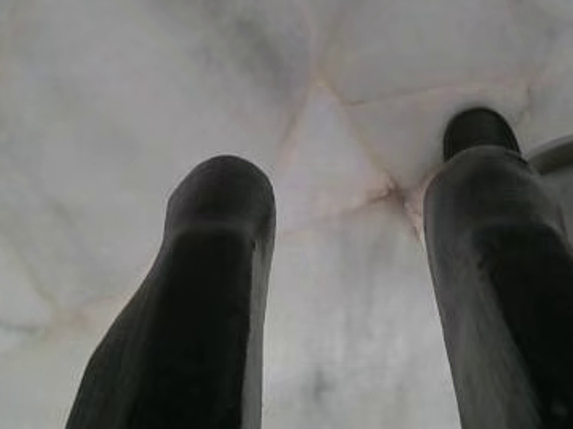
[INFO] the spot at pixel (393,56) distance from viewpoint (m): 0.566
[INFO] measured distance the spot at pixel (29,115) to the spot at pixel (200,66) (m): 0.179
[INFO] more distant of the spot at pixel (398,64) / the spot at pixel (93,255): spot at pixel (93,255)
[INFO] the spot at pixel (527,187) z distance from camera (m): 0.087
